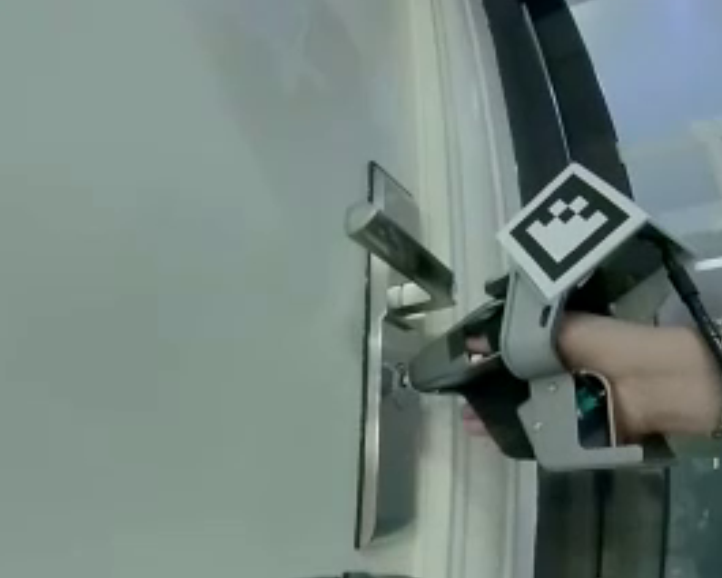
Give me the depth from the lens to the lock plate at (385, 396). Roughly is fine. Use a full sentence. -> The estimated depth of the lock plate at (385, 396) from the camera is 12 in.
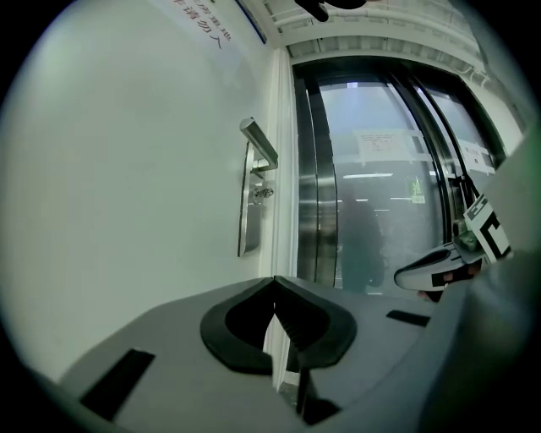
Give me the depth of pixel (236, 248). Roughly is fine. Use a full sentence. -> The estimated depth of pixel (236, 248) from the camera is 9 in.
